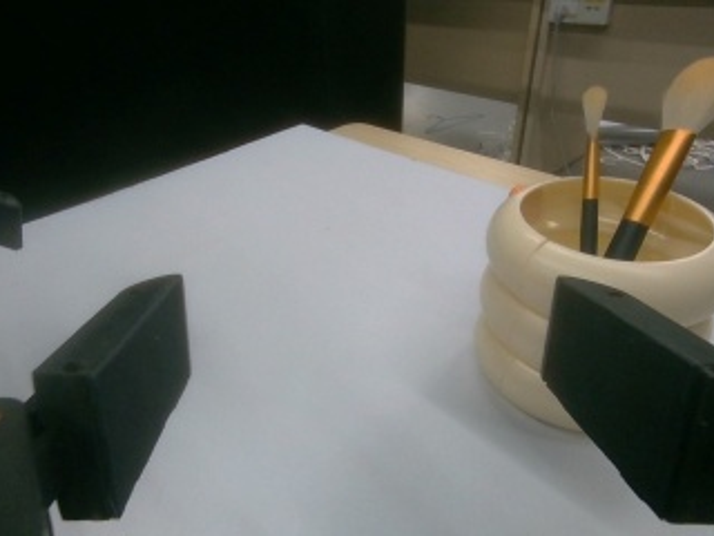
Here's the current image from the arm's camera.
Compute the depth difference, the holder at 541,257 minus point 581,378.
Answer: around 123 mm
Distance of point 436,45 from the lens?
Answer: around 1832 mm
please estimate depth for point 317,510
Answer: around 221 mm
